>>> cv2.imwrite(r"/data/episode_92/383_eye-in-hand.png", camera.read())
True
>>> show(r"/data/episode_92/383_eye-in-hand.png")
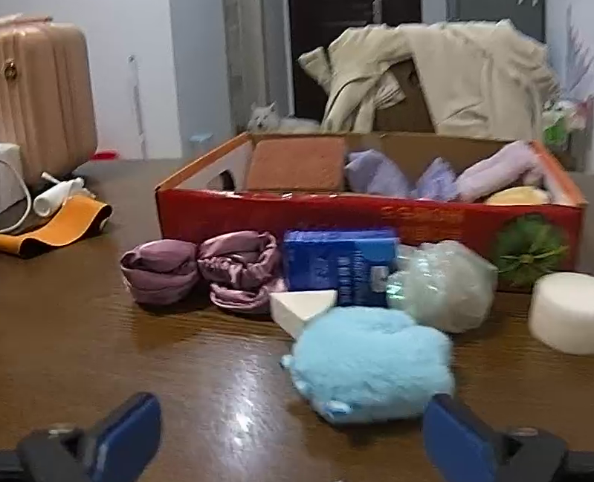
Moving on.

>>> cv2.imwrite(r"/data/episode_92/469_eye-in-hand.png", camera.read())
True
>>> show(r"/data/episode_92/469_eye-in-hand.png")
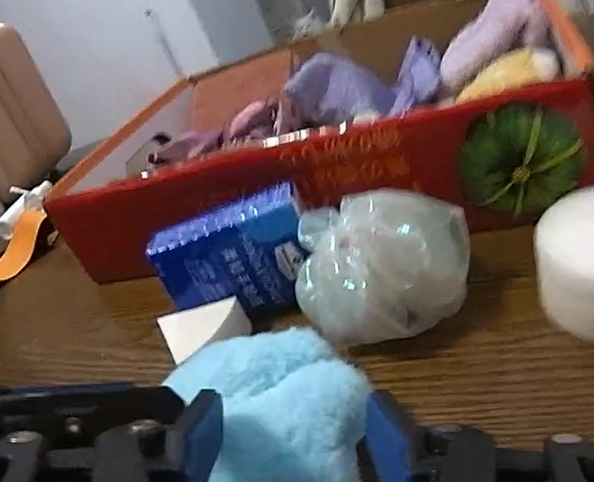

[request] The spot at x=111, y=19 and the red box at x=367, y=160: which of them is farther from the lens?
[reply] the spot at x=111, y=19
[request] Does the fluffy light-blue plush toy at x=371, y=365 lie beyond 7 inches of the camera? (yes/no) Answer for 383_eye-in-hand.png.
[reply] yes
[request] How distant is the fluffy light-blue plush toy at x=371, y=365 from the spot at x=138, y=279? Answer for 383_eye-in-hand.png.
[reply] 7.5 inches
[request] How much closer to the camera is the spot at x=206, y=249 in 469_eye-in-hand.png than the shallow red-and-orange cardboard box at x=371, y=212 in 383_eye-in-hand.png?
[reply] 5.8 inches
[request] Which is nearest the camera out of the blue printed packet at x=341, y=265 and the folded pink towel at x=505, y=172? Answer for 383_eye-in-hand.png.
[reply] the blue printed packet
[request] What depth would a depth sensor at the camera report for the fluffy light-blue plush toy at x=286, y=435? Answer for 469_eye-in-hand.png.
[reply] 5.7 inches
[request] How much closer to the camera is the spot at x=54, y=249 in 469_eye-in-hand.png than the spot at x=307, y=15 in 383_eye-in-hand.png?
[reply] 165.0 inches
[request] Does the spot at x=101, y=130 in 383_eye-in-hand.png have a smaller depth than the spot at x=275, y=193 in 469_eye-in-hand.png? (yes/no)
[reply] no
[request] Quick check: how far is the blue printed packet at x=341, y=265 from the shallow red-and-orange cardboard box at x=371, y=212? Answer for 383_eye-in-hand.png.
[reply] 2.1 inches
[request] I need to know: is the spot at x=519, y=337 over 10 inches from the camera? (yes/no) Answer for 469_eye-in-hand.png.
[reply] no
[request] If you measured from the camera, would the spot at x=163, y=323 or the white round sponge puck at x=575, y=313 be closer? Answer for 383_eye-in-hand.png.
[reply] the white round sponge puck at x=575, y=313
